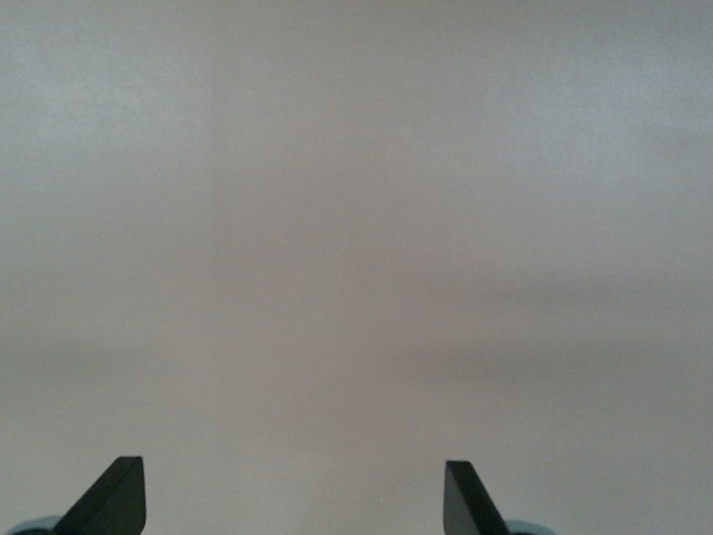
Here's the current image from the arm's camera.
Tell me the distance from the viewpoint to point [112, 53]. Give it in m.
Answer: 0.517 metres
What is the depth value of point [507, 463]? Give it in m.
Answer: 0.627 metres
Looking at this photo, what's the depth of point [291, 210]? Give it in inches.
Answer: 22.0 inches
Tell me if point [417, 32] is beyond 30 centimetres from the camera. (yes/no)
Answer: yes
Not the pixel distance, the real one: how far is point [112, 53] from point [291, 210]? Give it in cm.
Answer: 24.2 centimetres
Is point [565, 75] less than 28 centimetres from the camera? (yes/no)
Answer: no
